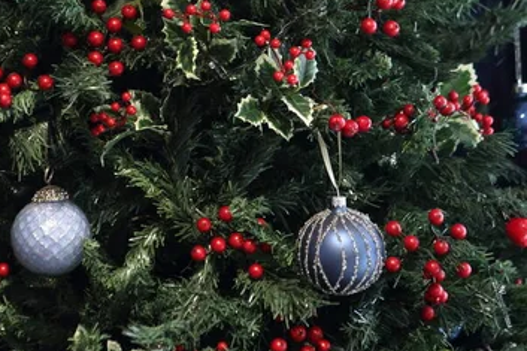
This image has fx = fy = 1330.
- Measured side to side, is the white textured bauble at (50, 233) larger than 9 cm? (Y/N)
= N
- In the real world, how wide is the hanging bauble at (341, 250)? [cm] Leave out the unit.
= 8
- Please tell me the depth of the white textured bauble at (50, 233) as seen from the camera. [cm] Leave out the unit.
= 123
